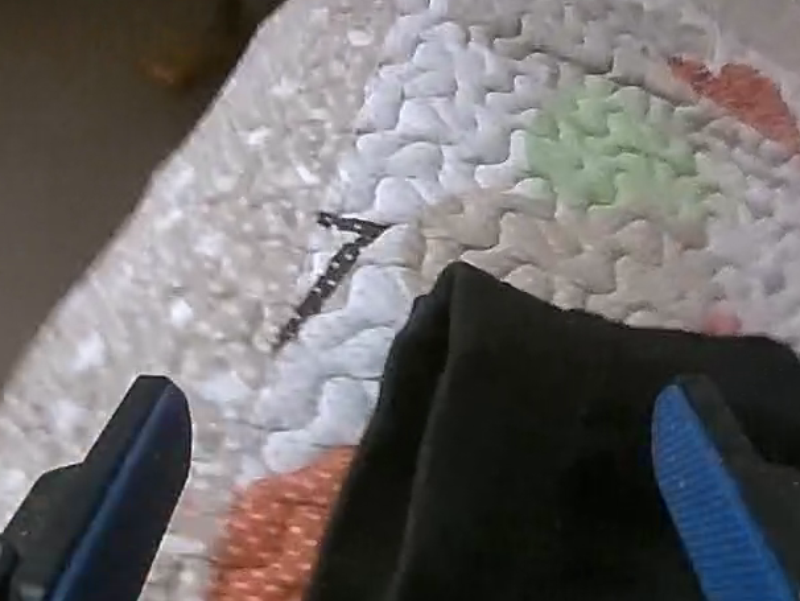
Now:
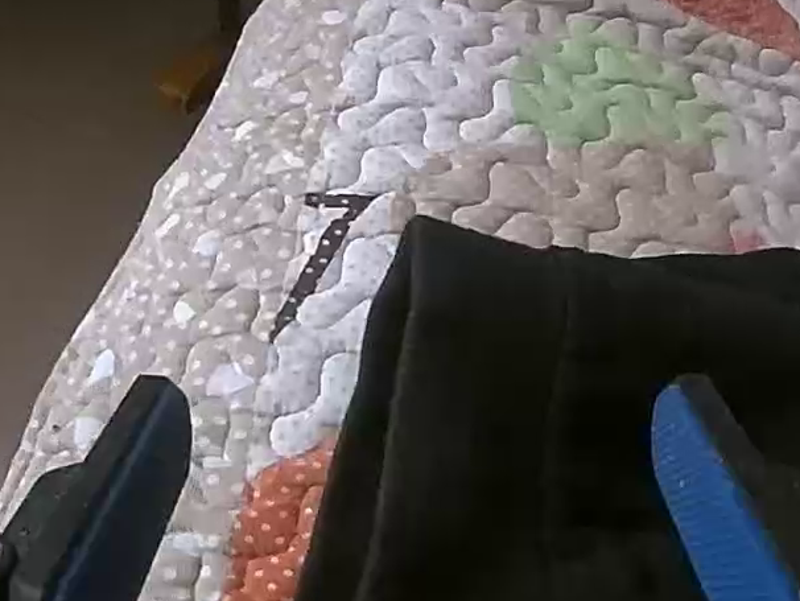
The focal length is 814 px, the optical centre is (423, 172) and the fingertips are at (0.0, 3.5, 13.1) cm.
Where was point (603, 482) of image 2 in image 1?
[599, 537]
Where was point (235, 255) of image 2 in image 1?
[242, 262]
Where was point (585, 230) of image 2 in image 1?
[585, 290]
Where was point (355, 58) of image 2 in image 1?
[380, 84]
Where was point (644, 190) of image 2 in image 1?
[642, 260]
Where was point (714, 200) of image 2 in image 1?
[704, 278]
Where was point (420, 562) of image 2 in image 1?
[430, 597]
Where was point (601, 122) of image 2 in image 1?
[608, 186]
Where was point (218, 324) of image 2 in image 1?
[219, 329]
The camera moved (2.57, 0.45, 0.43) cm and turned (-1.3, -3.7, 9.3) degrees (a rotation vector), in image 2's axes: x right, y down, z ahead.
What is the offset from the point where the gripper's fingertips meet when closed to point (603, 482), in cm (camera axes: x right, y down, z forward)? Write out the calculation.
In image 1: (599, 537)
Lens distortion: too large to triangulate
Depth ≈ 16.3 cm
Right of the camera ≈ 3.9 cm
Down from the camera ≈ 6.7 cm
From the fingertips = (right, down, depth) − fingertips = (3.9, 6.7, 16.3) − (0.0, 3.5, 13.1) = (3.9, 3.2, 3.2) cm
Between the fingers? no
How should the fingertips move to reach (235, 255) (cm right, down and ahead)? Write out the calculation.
In image 1: (242, 262)
Lens distortion: small
Without the rotation = (242, 262) rotated by (1.3, 3.7, -9.3) degrees = (312, 266)
Shift in x = 312 − 235 = 77 px
Pixels from centre = 312 − 423 = -111 px
Depth = (focal length × move right − pixels from centre × move ahead) ÷ shift = (814 × 2.57 − (-111) × 0.43) ÷ 77 = (2091.98 − (-47.73)) ÷ 77 = 2139.71 ÷ 77 = 27.8 cm
Right of the camera ≈ -6.6 cm
Down from the camera ≈ 2.9 cm
From the fingertips = (right, down, depth) − fingertips = (-6.6, 2.9, 27.8) − (0.0, 3.5, 13.1) = (-6.6, -0.6, 14.7) cm
Between the fingers? no
